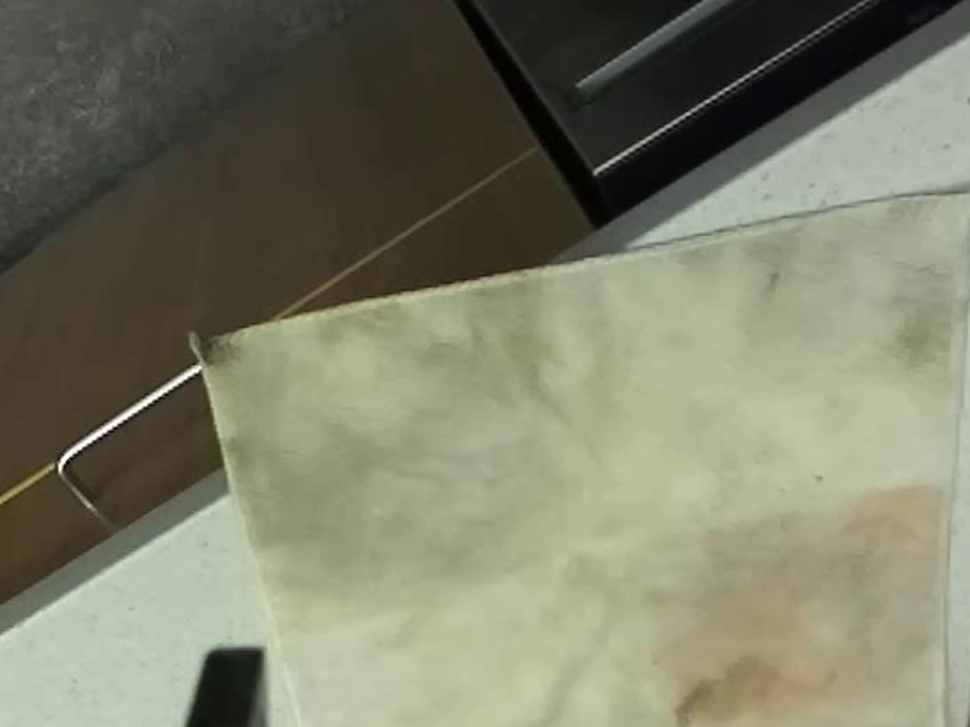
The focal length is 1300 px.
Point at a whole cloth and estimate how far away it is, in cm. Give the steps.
Pixel: (605, 504)
Endpoints: (263, 600), (950, 486)
Size in the image = √((950 − 263)² + (600 − 486)²) = 696 px
Real size ≈ 29.0 cm
Depth = focal length × real size ÷ size in the image = 1300 × 29.0 ÷ 696 = 54.2 cm
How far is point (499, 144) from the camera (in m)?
0.702
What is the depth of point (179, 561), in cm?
54.4
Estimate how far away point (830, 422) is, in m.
0.520
